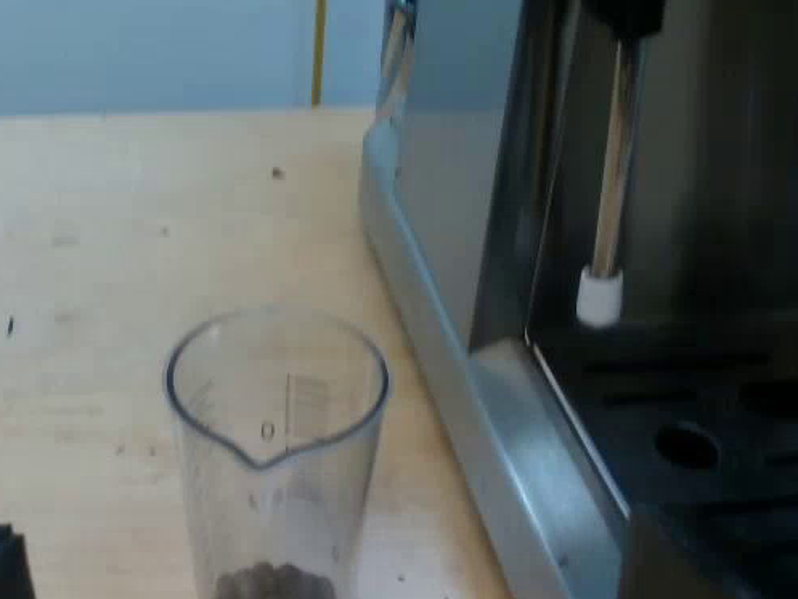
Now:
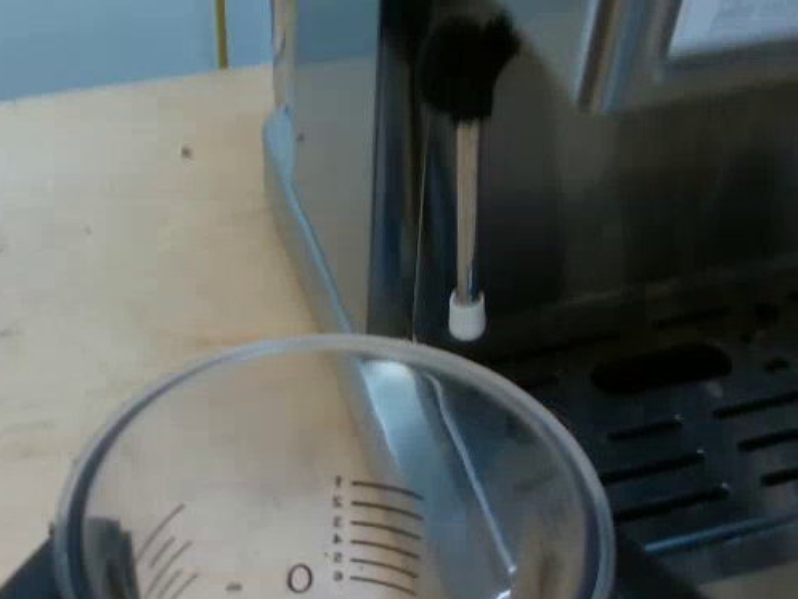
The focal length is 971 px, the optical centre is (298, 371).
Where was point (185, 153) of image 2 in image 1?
[276, 174]
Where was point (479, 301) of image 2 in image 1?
[617, 279]
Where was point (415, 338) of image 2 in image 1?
[528, 339]
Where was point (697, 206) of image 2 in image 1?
out of view
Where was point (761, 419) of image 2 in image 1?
out of view
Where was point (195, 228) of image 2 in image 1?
[278, 242]
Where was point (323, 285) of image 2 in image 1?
[422, 283]
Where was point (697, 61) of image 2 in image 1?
out of view
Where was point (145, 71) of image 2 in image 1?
hidden
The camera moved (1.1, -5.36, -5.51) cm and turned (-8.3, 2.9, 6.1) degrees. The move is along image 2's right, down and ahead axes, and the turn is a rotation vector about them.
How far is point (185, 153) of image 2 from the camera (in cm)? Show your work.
Same point in image 1: (276, 174)
Lens distortion: small
With the camera's turn undone = (276, 174) rotated by (8.3, -2.9, -6.1) degrees = (195, 28)
Shift in y = 28 - 153 = -125 px
Pixels from centre = 28 - 371 = -343 px
Depth = (focal length * move down - pixels from centre * move ahead) / shift = (971 * (-5.36) - (-343) * (-5.51)) / (-125) = (-5204.56 - 1889.93) / (-125) = -7094.49 / (-125) = 56.8 cm
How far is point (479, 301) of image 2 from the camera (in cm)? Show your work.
Same point in image 1: (617, 279)
Lens distortion: small
With the camera's turn undone = (617, 279) rotated by (8.3, -2.9, -6.1) degrees = (552, 105)
Shift in y = 105 - 301 = -196 px
Pixels from centre = 105 - 371 = -266 px
Depth = (focal length * move down - pixels from centre * move ahead) / shift = (971 * (-5.36) - (-266) * (-5.51)) / (-196) = (-5204.56 - 1465.66) / (-196) = -6670.22 / (-196) = 34.0 cm
